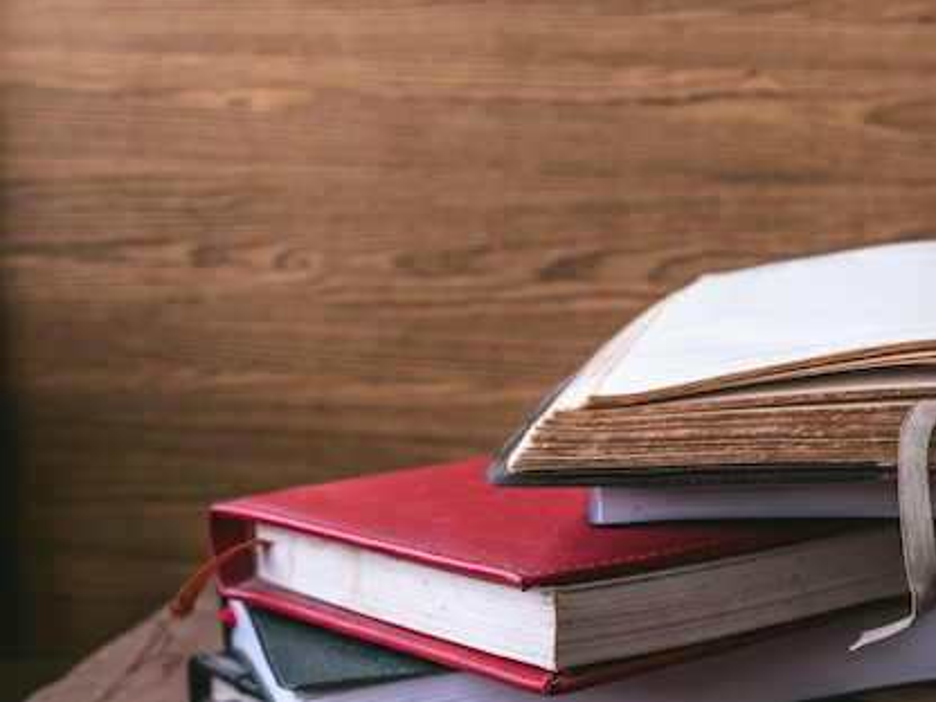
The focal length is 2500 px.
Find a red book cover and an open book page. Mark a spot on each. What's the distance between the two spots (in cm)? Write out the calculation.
Red book cover: at (475, 550), depth ~ 60.4 cm
Open book page: at (883, 318), depth ~ 62.6 cm
Gap across the image ~ 11.4 cm
Depth gap = 62.6 - 60.4 = 2.2 cm
Total distance = sqrt(gap across the image**2 + depth gap**2) = sqrt(11.4**2 + 2.2**2) = 11.6 cm
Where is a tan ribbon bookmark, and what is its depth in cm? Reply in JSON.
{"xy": [914, 518], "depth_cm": 58.9}
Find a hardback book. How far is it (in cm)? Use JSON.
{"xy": [574, 574], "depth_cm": 58.7}
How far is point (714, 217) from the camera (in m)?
0.855
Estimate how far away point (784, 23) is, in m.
0.844
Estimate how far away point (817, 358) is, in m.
0.601
